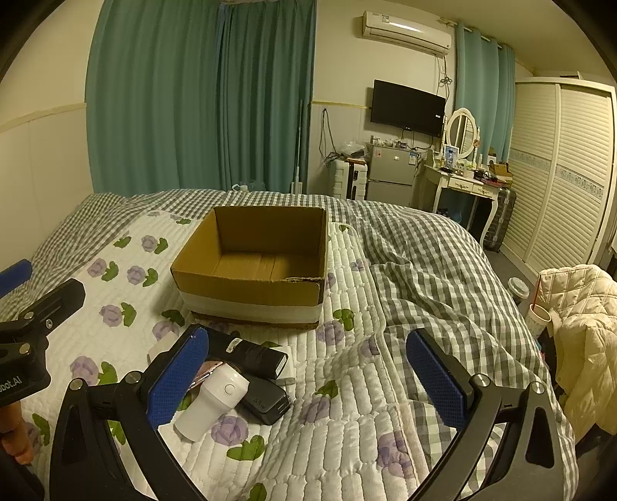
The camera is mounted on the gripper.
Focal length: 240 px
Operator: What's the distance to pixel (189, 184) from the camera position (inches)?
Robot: about 67.2 in
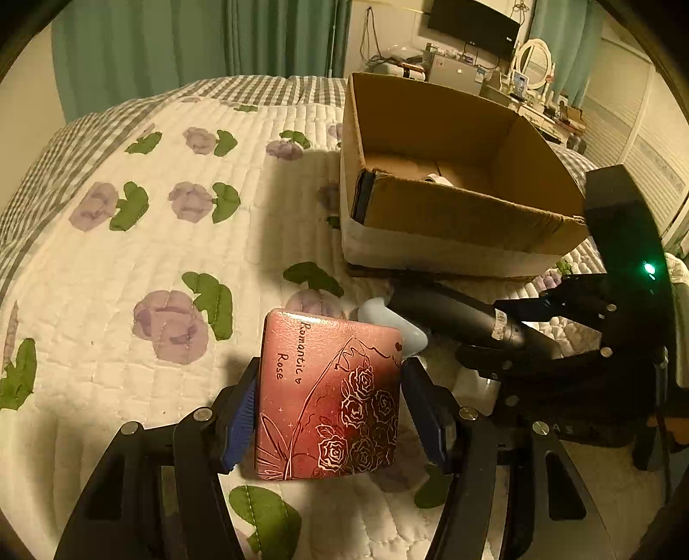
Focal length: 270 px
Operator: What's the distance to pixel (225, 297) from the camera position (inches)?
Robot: about 6.1 in
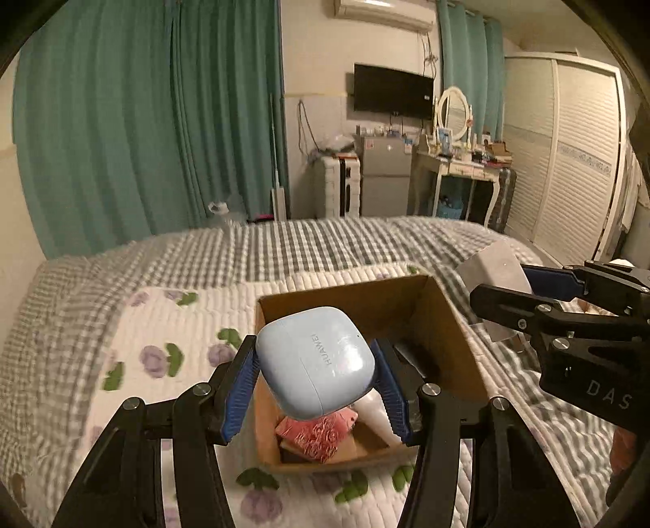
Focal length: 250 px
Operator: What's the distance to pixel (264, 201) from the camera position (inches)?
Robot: about 86.0 in
